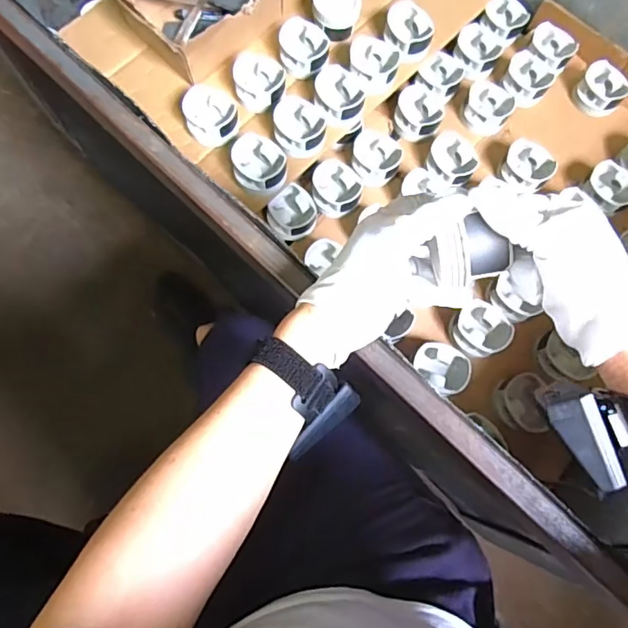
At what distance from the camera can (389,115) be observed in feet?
2.728

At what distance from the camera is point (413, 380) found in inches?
15.87

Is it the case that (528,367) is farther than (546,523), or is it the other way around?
(528,367)

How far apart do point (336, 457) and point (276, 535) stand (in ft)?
0.288

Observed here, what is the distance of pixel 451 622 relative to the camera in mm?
418

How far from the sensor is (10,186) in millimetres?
1135

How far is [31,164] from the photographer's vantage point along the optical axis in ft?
3.764

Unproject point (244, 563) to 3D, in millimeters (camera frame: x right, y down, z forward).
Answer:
(-57, 204, 442)

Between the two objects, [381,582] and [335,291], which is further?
[381,582]

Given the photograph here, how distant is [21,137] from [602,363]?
1270 mm

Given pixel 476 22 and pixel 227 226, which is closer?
pixel 227 226

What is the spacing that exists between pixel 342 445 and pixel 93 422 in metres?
0.726

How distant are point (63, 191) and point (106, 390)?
456 millimetres

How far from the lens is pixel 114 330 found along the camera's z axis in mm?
1072

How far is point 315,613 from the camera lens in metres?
0.391

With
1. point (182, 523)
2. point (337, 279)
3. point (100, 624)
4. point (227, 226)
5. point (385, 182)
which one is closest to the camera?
point (100, 624)

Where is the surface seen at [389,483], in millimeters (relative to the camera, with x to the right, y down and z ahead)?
(69, 156, 491)

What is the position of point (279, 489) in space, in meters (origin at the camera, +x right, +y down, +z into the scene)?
(-0.030, 0.154, 0.470)

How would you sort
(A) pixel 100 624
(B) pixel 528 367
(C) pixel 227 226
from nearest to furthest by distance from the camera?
(A) pixel 100 624 < (C) pixel 227 226 < (B) pixel 528 367

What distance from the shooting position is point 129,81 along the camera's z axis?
780 millimetres

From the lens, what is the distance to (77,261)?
1.092 meters

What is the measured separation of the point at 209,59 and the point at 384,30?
0.285m

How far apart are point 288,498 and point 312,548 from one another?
45mm
